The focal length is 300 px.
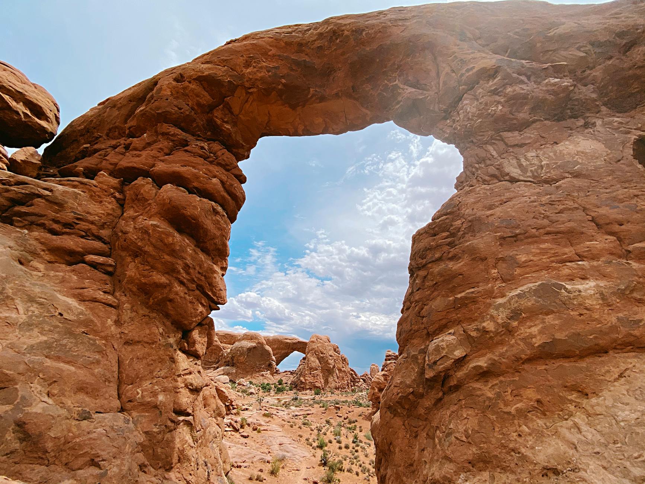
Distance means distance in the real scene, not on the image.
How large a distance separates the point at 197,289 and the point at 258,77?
5.86 metres

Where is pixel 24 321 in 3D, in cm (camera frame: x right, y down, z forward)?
(-429, 115, 435)

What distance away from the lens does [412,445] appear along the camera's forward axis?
4.12 metres

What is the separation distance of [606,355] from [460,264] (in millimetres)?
1879

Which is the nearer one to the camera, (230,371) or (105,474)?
(105,474)

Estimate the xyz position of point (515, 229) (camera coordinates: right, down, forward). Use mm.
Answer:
(2827, -183, 4430)

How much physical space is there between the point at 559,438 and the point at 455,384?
3.62ft

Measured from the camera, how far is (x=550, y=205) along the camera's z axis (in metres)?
4.48

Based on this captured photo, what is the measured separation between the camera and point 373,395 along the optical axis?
15.9m

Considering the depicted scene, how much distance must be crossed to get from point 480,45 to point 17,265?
10311mm

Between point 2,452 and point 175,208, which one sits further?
point 175,208

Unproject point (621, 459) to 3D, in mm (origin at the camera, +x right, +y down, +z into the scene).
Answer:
(2587, 1881, 2611)

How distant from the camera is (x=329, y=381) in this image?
90.8 feet

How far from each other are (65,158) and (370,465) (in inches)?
530

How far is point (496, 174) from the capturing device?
17.6 ft

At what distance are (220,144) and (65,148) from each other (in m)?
3.93

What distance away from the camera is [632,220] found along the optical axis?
3967mm

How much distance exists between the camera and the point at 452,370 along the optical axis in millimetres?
3941

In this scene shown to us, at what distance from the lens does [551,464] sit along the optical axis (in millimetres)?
2830

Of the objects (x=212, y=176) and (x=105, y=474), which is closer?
(x=105, y=474)

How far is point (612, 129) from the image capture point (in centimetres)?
497

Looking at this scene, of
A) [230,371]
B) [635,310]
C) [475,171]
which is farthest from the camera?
[230,371]

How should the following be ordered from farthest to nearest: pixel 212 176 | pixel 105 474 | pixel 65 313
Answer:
pixel 212 176, pixel 65 313, pixel 105 474
